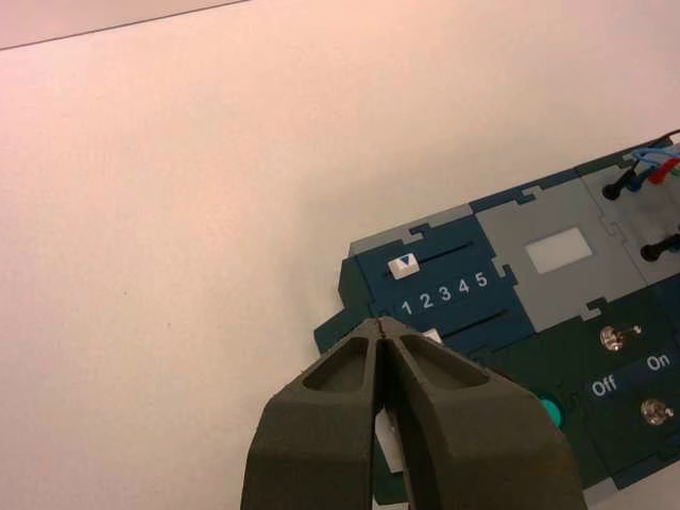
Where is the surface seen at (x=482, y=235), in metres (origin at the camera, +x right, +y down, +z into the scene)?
(0.111, -0.015, 0.353)

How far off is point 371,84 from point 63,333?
0.39 meters

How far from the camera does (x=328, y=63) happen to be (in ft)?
1.70

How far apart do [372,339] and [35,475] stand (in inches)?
14.91

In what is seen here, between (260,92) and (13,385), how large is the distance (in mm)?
358

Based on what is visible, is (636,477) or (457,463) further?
(636,477)

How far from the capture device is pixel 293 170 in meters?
0.47

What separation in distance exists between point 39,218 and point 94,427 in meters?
0.20

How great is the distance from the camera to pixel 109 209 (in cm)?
44.2

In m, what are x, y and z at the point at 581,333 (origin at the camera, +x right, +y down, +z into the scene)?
(0.176, 0.057, 0.330)

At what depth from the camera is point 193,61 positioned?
0.51m

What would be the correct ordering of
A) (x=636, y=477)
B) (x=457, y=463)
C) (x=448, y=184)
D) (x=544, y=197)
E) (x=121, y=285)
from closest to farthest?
(x=457, y=463) → (x=636, y=477) → (x=544, y=197) → (x=121, y=285) → (x=448, y=184)

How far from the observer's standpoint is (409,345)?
0.368 ft

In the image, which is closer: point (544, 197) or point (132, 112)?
point (544, 197)

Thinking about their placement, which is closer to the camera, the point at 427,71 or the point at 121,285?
the point at 121,285

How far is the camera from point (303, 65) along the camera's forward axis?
1.687 ft

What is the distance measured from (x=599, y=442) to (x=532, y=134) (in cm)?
32.6

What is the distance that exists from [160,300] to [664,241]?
421 millimetres

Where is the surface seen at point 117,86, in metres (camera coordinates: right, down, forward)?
(-0.237, -0.180, 0.492)

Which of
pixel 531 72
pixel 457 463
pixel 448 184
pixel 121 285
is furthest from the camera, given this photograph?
pixel 531 72

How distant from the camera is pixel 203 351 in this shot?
0.40m

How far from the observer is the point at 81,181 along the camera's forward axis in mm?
451

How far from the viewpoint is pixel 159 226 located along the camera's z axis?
17.25 inches
